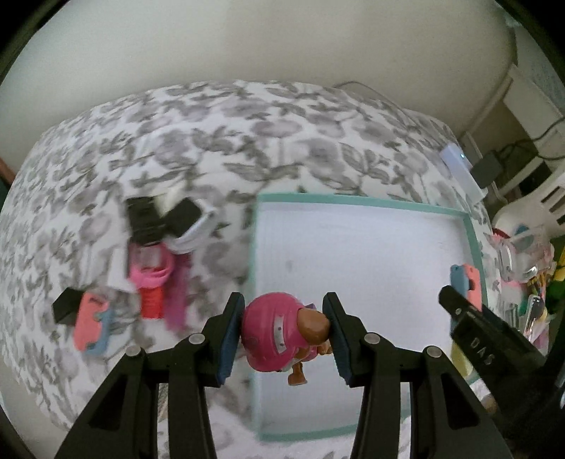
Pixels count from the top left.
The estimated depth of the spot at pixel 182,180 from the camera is 243 millimeters.
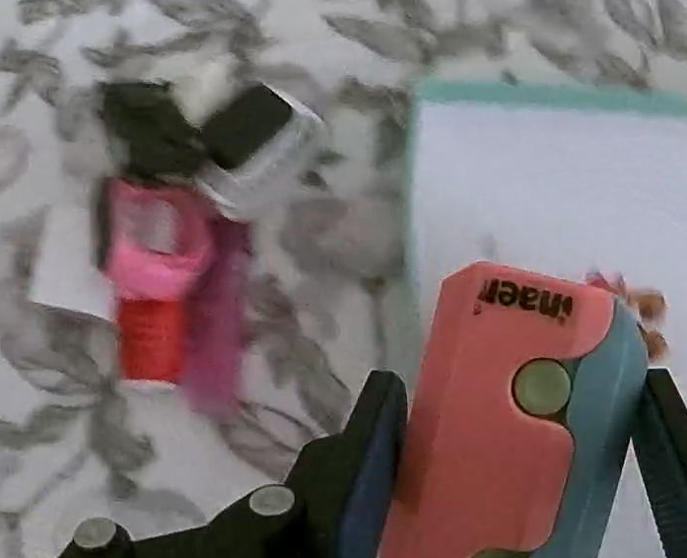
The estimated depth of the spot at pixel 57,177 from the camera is 275 millimeters.
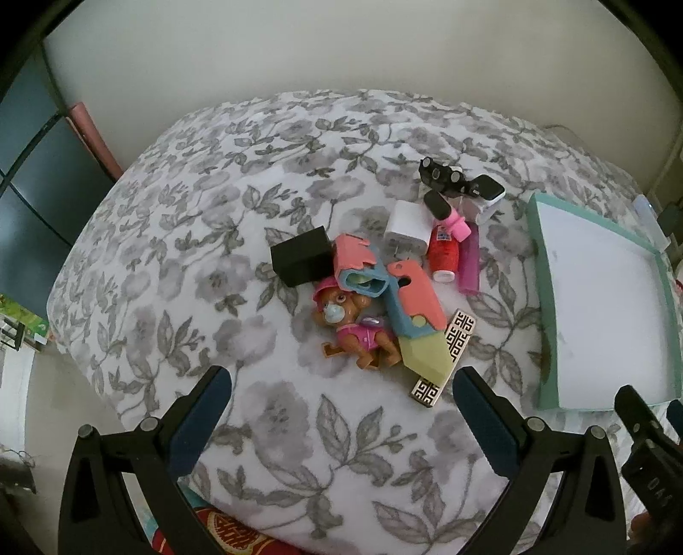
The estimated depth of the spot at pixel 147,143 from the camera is 751 millimeters.
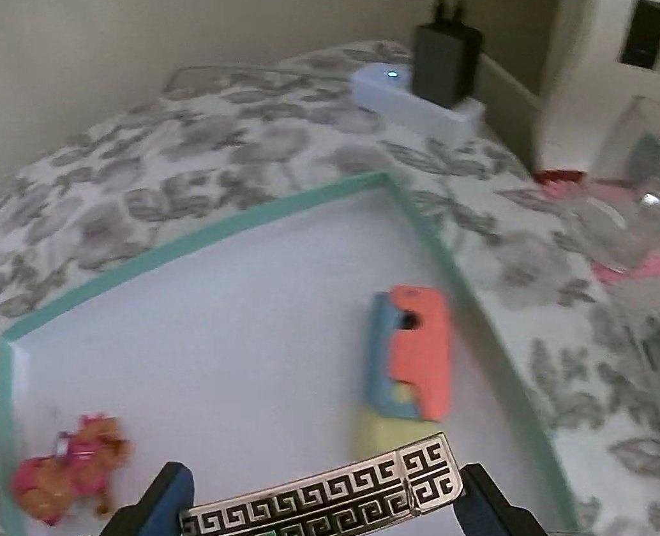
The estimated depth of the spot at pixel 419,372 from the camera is 176 millimeters.
